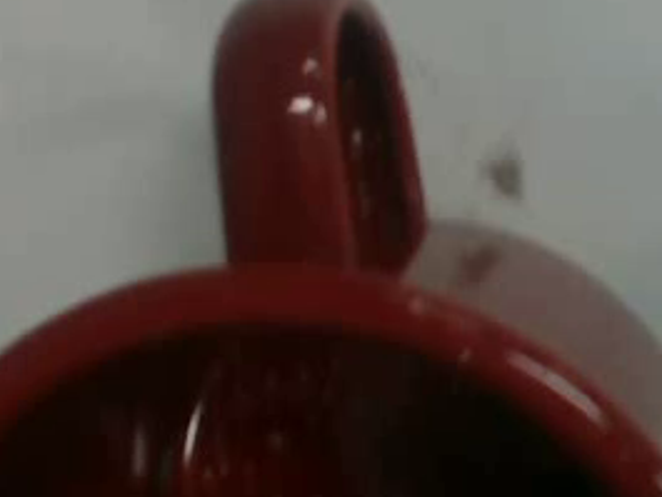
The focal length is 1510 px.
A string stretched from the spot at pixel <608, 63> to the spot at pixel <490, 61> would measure 1.7 centimeters.
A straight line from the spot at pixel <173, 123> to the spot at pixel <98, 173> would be 1.5 centimeters long.
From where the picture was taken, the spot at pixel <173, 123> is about 23.8 centimeters away.
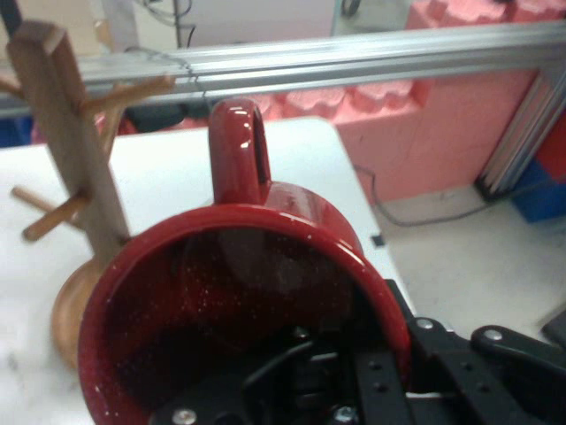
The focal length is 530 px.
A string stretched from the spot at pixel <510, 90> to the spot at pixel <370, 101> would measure 31.9 centimeters.
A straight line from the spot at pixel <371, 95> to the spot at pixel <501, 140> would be 41.0 centimeters long.
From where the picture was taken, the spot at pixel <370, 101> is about 108.4 centimeters away.
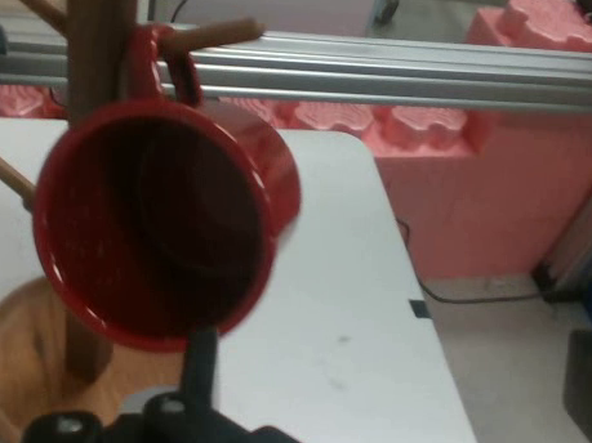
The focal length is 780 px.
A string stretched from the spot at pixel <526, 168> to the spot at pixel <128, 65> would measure 101.8 centimeters.
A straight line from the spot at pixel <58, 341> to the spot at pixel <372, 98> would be 57.0 centimeters long.
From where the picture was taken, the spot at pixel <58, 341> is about 51.8 centimeters away.
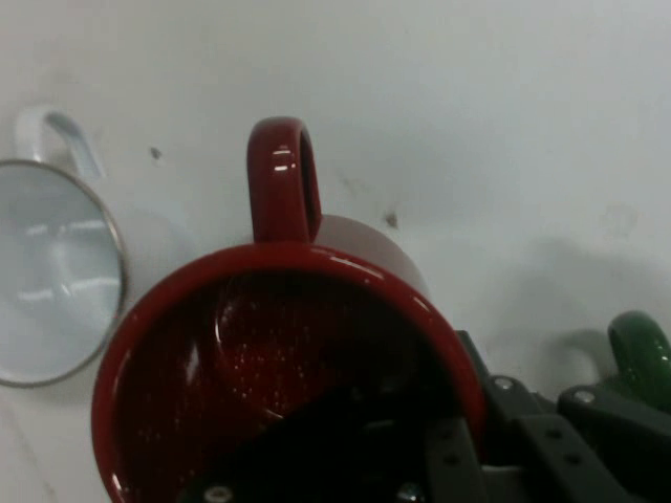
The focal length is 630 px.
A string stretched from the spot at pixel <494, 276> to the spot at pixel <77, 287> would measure 19.7 centimeters.
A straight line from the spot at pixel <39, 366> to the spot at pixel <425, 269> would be 19.0 centimeters long.
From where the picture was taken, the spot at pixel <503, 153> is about 27.5 centimeters away.
